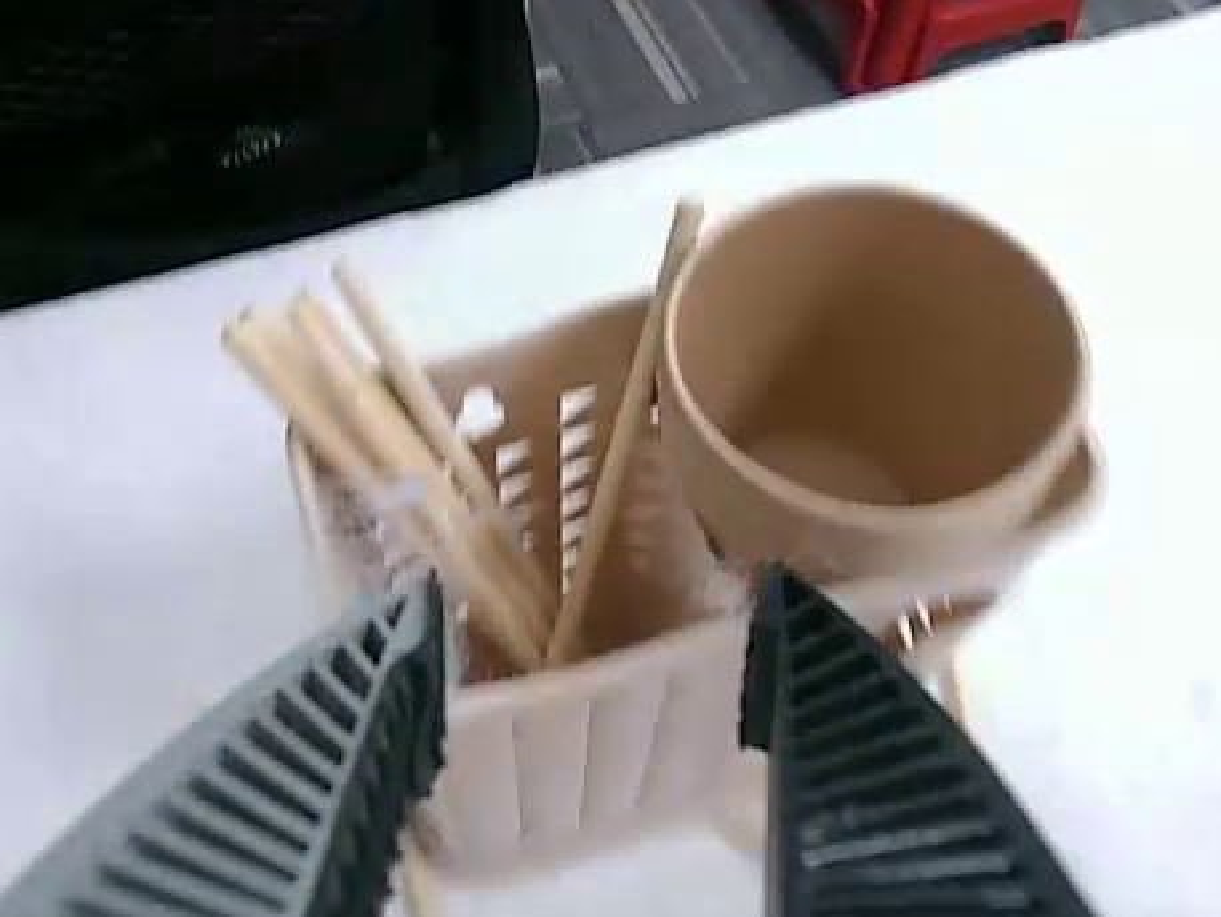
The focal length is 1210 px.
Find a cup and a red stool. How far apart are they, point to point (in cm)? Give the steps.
Cup: pixel (875, 361), depth ≈ 25.2 cm
Red stool: pixel (905, 19), depth ≈ 137.1 cm
Difference in the image plane ≈ 55.3 cm
Depth difference = 137.1 - 25.2 = 111.9 cm
Straight-line distance = √(difference in the image plane² + depth difference²) = √(55.3² + 111.9²) = 124.8 cm
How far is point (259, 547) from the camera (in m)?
0.364
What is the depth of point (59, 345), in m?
0.403
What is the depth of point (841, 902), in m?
0.081
